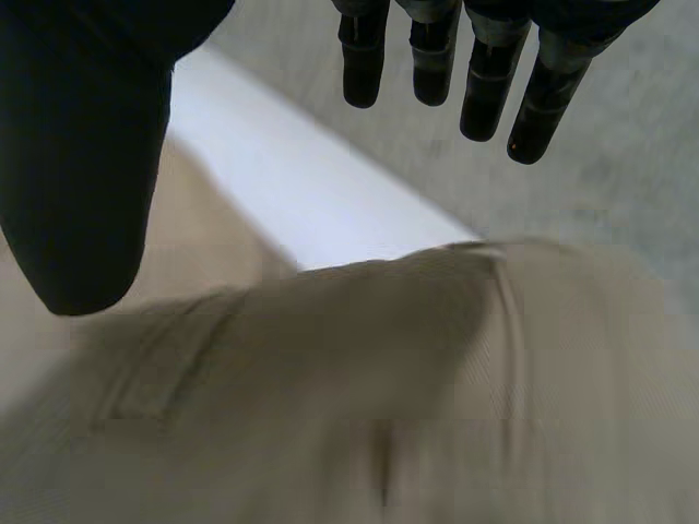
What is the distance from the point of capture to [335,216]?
424 millimetres

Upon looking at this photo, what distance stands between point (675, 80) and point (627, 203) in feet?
0.463

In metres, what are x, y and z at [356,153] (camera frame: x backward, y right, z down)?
(-0.649, 0.016, -0.158)

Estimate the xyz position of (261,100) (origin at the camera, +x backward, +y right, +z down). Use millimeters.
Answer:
(-619, -121, -227)

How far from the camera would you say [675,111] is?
479mm

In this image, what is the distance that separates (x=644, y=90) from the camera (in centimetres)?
48.5

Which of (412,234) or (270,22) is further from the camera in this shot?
(270,22)

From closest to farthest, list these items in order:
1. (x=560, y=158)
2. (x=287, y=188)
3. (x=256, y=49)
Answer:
(x=287, y=188)
(x=560, y=158)
(x=256, y=49)

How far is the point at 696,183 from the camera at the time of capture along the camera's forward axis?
0.489 m

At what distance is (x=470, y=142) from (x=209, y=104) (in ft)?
1.111

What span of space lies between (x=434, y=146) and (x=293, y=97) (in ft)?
0.782

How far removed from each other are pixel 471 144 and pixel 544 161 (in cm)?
9.5

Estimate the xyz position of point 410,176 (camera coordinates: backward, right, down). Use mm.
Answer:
(-631, 94, -120)

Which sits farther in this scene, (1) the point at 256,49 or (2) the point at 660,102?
(1) the point at 256,49

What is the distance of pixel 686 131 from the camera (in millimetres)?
480

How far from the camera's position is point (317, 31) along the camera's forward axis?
628 mm

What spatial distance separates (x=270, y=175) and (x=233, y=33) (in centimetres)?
39.7

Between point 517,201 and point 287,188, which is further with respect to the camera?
point 517,201

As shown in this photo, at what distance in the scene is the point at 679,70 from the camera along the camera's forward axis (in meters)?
0.468

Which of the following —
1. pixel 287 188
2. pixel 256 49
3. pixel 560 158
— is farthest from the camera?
pixel 256 49

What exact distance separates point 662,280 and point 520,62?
323mm

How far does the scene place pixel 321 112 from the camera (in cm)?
66.1

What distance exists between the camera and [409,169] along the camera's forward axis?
2.063ft
